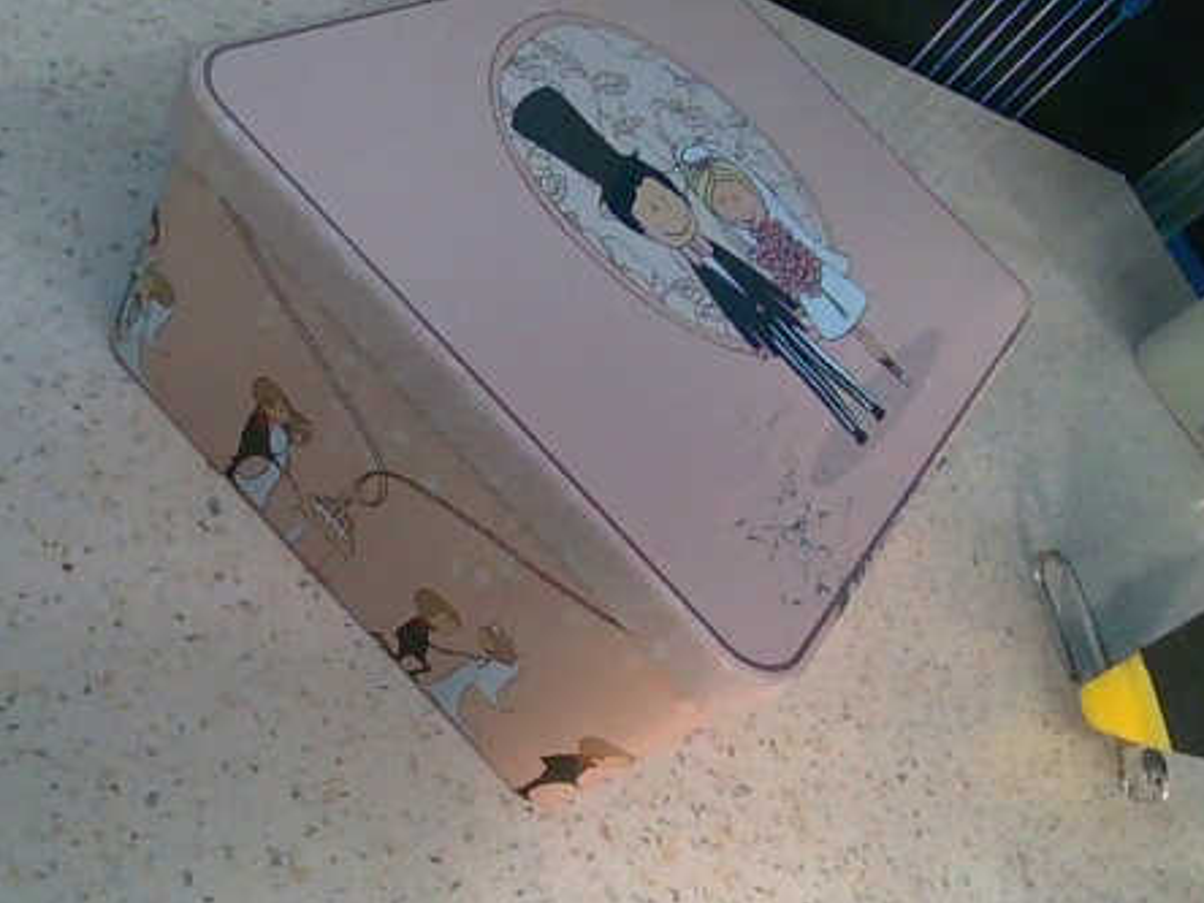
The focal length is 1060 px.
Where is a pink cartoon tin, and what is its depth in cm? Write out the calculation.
Location: (616, 286)
Edges: (295, 31), (837, 612)
Span in the image = sqrt((837 - 295)**2 + (612 - 31)**2) = 795 px
Real span ~ 17.4 cm
Distance from the camera = focal length * real span / span in the image = 1060 * 17.4 / 795 = 23.2 cm
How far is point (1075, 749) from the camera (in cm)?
39.5
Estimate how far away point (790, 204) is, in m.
0.306
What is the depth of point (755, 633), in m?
0.210
